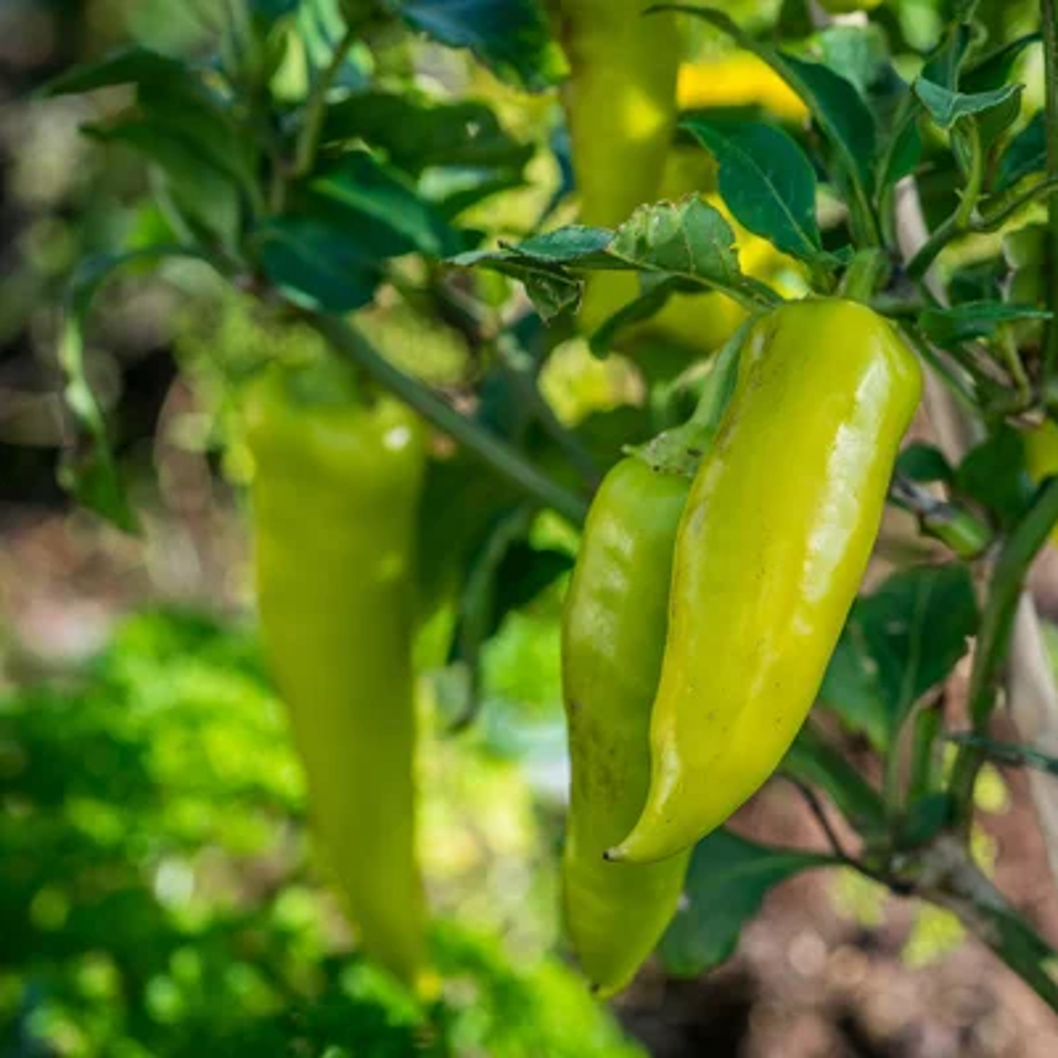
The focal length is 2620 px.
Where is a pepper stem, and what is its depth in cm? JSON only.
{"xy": [702, 419], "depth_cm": 49.0}
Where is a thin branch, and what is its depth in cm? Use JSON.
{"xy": [318, 107], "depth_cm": 64.0}
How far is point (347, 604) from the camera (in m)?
0.698
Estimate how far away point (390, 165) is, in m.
0.666
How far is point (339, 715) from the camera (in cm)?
71.4
